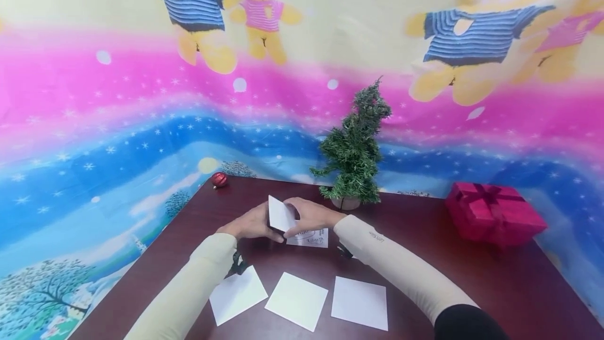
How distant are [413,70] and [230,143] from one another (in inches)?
22.20

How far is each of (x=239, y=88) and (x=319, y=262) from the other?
539 millimetres

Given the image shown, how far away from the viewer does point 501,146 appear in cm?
58.5

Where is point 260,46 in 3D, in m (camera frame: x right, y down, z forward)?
(-0.092, -0.331, 0.535)

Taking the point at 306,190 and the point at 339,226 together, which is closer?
the point at 339,226

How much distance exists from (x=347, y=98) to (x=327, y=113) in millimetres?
68

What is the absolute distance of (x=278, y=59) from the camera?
532 mm

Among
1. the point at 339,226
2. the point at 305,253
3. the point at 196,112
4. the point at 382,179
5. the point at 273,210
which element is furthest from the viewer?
the point at 382,179

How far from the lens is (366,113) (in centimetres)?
49.2

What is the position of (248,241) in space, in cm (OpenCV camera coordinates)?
(-13.9, 22.1, 61.3)

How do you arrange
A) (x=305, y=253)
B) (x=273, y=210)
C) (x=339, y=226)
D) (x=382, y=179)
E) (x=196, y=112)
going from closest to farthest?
(x=339, y=226), (x=273, y=210), (x=305, y=253), (x=196, y=112), (x=382, y=179)

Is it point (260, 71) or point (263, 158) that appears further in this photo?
point (263, 158)

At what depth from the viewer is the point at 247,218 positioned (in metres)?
0.494

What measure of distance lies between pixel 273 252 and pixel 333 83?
0.509 meters

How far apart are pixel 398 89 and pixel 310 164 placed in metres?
0.352

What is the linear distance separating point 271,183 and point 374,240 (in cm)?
48.5

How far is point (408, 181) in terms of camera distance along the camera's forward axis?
725 millimetres

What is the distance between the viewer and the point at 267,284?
49.8cm

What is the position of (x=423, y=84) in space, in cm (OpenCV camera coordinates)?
(28.7, -21.9, 51.0)

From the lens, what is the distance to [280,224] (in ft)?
1.687

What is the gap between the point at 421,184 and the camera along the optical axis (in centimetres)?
72.3

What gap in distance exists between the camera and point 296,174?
2.546 ft

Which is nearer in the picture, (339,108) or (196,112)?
(339,108)
